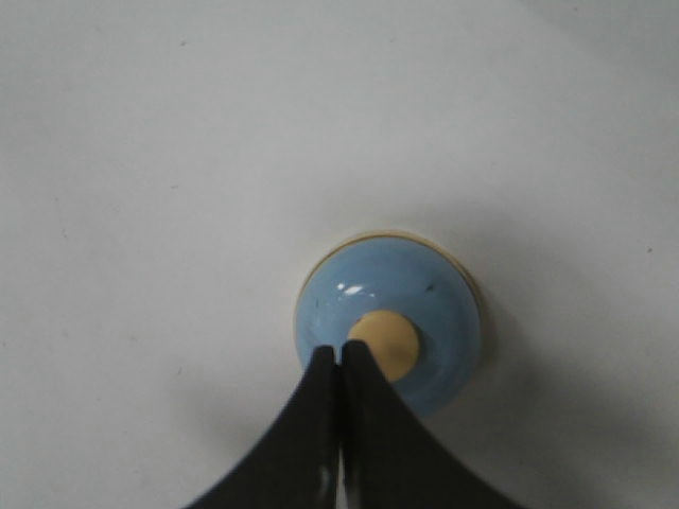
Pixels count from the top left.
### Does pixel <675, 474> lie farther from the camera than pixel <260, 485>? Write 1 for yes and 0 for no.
1

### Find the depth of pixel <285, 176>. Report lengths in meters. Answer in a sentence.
From the lens, pixel <285, 176> is about 0.187 m away.

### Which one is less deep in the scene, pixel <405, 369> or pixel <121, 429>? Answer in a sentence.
Between pixel <405, 369> and pixel <121, 429>, the one closer to the camera is pixel <405, 369>.

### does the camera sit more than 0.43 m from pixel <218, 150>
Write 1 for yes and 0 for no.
0

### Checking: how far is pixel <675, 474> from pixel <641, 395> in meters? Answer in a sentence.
distance from pixel <675, 474> to pixel <641, 395> is roughly 0.029 m

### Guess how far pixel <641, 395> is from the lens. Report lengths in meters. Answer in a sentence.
Looking through the camera, pixel <641, 395> is about 0.178 m away.

